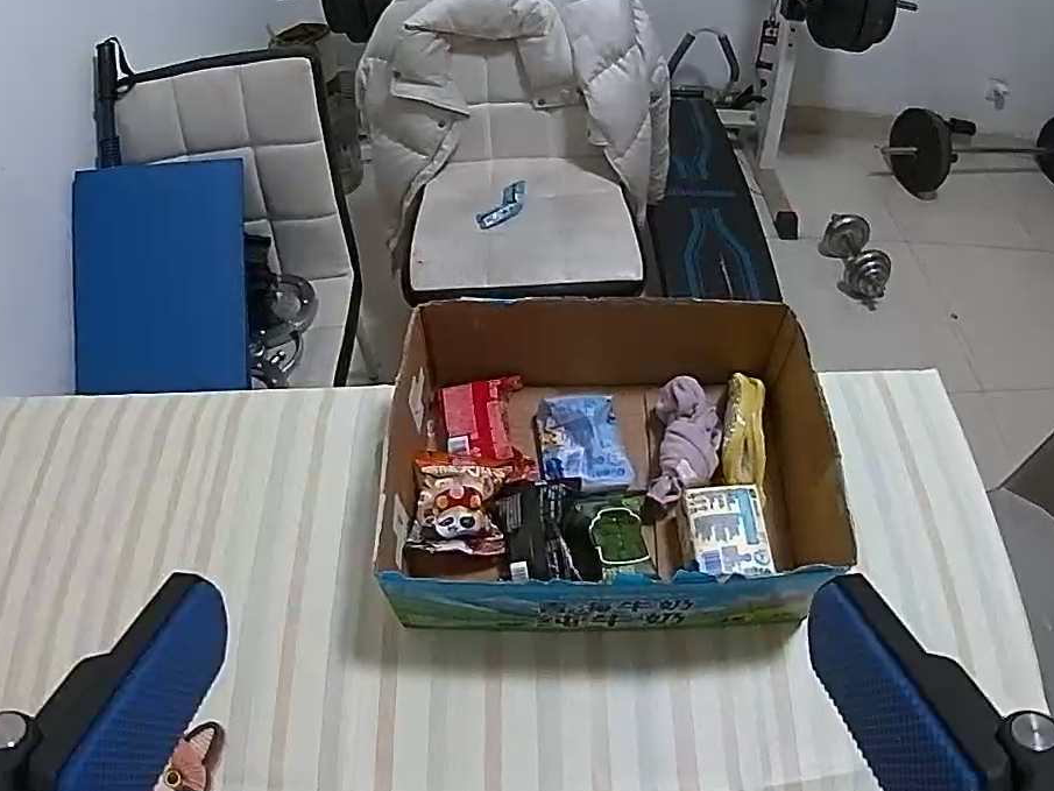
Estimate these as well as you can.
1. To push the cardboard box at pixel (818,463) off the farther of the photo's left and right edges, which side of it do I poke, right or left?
right
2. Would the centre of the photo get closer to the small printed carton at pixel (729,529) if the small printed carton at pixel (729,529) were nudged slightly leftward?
yes
